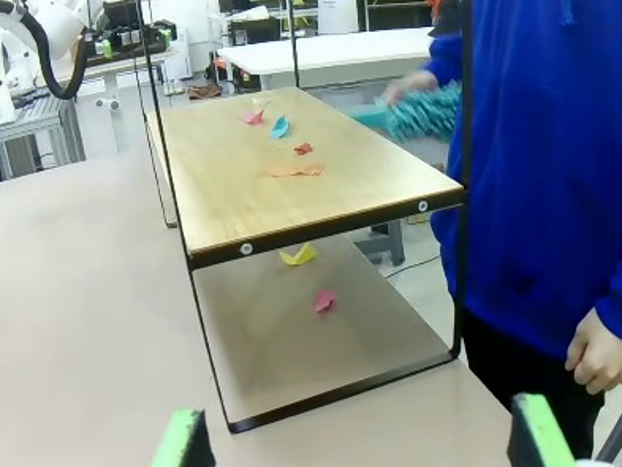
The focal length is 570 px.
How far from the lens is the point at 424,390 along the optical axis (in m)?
0.454

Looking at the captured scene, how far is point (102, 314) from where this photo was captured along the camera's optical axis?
1.937 feet

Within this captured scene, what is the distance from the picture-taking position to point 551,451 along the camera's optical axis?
0.107m

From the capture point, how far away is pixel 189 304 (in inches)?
23.43

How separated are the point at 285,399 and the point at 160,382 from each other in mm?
118

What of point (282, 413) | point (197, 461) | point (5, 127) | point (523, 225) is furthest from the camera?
point (5, 127)

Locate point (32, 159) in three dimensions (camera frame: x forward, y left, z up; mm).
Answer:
(2306, 1230, 333)

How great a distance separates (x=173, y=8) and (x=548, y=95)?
6.476 metres

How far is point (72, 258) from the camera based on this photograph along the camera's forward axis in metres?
0.715

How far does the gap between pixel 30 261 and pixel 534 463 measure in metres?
0.742

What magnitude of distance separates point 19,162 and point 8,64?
2.459 ft

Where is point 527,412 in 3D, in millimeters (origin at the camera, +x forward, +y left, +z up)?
(125, -52, -43)

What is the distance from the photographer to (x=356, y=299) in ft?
1.911

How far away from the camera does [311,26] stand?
5767 mm

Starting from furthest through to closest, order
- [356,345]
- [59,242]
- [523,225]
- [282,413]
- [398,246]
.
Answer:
1. [398,246]
2. [59,242]
3. [523,225]
4. [356,345]
5. [282,413]

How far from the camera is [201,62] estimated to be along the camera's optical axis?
20.820 ft

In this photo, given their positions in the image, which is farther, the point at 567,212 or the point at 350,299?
the point at 350,299

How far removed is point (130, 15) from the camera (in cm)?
89.7

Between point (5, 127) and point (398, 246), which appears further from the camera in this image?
point (398, 246)

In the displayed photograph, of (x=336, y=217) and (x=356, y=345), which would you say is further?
(x=356, y=345)

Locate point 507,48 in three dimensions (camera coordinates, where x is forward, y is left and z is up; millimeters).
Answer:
(521, -192, 184)

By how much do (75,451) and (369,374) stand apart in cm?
25.8

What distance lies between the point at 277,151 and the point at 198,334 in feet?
0.638
